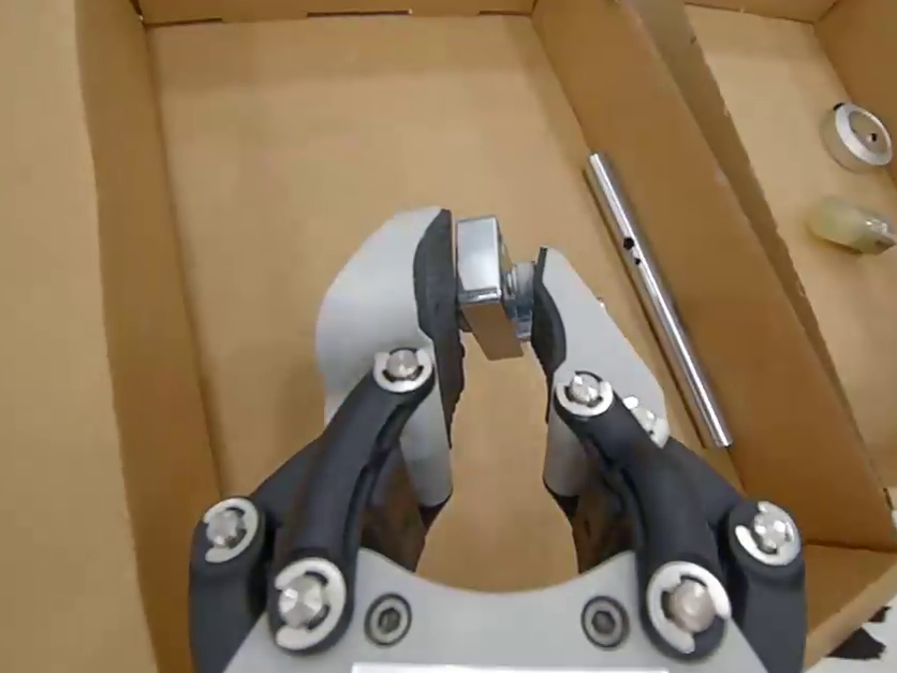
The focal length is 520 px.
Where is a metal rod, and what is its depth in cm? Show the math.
Pixel: (612, 199)
Edge pixels: (592, 155), (722, 447)
Size in pixels = sqrt((722 - 592)**2 + (447 - 155)**2) = 320 px
True size ~ 15.0 cm
Depth = focal length * true size / size in pixels = 520 * 15.0 / 320 = 24.4 cm
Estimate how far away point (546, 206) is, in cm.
25.5
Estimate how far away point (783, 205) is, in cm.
30.6
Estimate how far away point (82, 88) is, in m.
0.142
